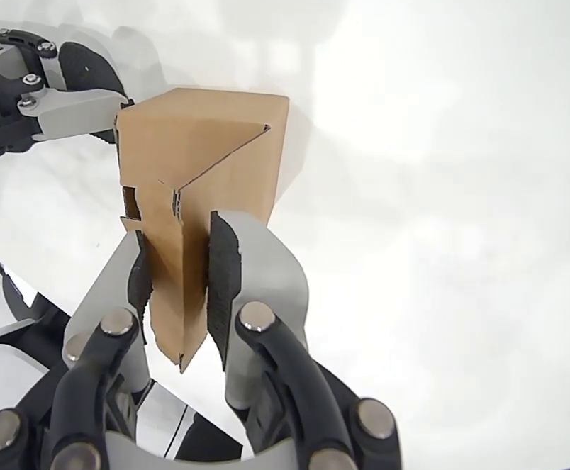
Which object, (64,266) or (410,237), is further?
(64,266)

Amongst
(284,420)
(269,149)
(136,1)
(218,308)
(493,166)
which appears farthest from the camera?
(493,166)

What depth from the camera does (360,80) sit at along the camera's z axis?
0.705ft

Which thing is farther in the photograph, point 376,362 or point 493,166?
point 376,362

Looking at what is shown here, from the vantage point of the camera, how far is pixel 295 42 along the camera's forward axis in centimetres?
20.7

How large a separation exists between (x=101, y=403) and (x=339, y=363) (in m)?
0.31

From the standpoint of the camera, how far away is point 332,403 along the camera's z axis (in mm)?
69

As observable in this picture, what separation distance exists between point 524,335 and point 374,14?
265 mm

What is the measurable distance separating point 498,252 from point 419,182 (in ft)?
0.26

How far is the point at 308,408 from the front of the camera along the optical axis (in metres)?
0.07

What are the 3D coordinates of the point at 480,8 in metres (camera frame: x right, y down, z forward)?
(0.103, -0.120, 0.192)

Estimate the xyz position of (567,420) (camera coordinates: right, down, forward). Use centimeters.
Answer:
(26.0, 17.0, 33.8)

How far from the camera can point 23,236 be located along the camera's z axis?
0.31 meters

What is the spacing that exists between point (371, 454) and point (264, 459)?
2.1 cm

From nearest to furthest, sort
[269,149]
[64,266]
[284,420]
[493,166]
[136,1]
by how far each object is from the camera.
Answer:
[284,420]
[269,149]
[136,1]
[493,166]
[64,266]

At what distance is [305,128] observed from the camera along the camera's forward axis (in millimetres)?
233

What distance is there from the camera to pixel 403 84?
21.4cm

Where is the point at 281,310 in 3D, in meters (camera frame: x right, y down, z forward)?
(-0.001, 0.019, 0.088)

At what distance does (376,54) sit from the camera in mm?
207

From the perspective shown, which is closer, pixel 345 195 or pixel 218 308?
pixel 218 308

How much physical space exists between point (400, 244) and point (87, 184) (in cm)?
26.1

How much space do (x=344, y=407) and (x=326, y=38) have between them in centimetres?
20.1

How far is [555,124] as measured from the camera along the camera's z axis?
0.711 feet
